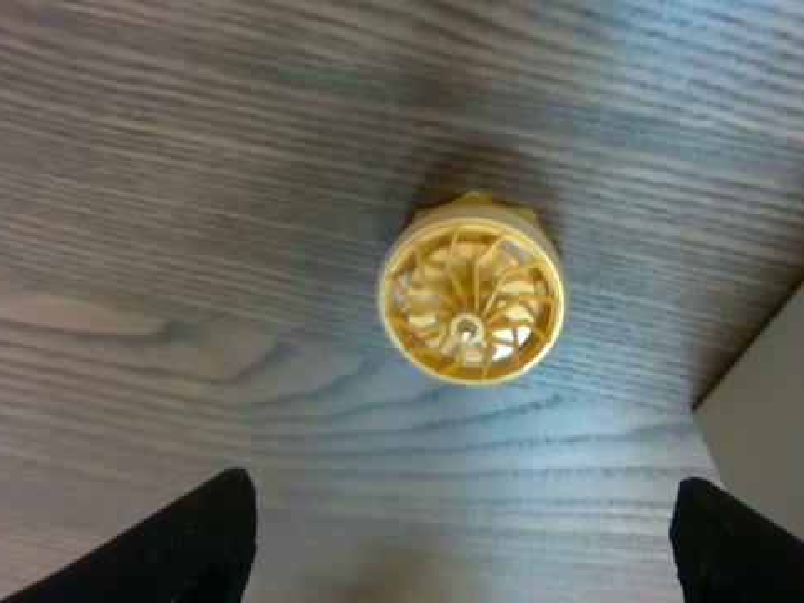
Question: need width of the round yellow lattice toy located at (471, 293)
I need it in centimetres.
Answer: Close to 5.0 cm.

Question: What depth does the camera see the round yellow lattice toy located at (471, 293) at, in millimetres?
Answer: About 142 mm from the camera.

